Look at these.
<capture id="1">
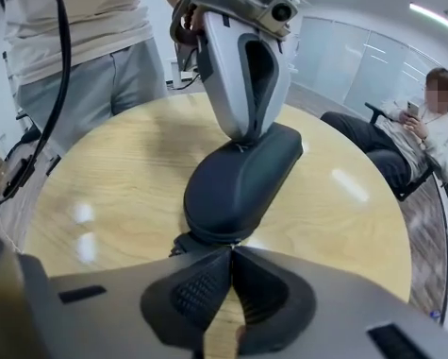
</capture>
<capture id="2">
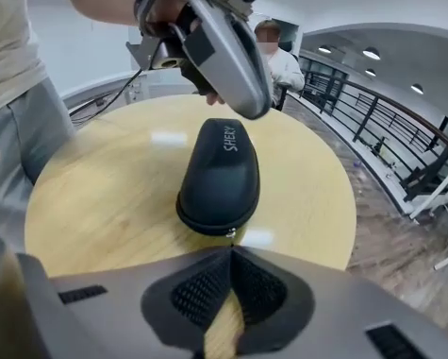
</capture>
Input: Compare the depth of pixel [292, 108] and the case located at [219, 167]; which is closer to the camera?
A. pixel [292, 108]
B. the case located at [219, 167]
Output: B
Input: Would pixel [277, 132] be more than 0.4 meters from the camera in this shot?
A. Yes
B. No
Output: B
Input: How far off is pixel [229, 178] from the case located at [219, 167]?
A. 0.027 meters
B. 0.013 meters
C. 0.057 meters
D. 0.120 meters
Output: B
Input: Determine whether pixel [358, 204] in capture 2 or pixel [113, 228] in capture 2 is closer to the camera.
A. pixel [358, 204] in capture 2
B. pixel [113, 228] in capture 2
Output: B
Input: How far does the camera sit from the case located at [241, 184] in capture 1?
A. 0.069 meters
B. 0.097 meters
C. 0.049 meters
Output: B
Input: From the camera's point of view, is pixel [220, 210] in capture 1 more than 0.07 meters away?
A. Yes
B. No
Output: A
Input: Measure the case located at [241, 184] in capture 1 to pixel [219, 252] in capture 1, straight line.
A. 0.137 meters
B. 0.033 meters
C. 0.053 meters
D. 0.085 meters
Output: C
